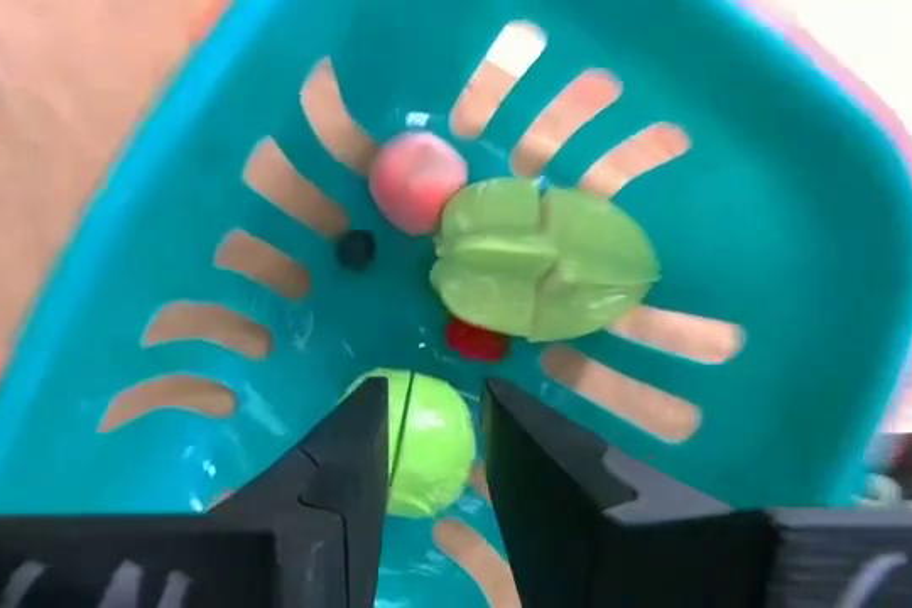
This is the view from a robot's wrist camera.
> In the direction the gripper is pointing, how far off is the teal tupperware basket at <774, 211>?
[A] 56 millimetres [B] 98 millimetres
A
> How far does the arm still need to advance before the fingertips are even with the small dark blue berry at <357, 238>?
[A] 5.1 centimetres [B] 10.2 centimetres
B
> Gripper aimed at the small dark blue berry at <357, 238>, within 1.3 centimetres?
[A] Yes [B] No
B
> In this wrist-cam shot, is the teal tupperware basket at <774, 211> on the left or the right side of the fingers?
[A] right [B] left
A
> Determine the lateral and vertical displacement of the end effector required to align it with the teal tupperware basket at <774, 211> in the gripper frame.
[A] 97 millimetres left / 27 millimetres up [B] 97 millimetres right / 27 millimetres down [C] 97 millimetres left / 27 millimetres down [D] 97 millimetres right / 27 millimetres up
D
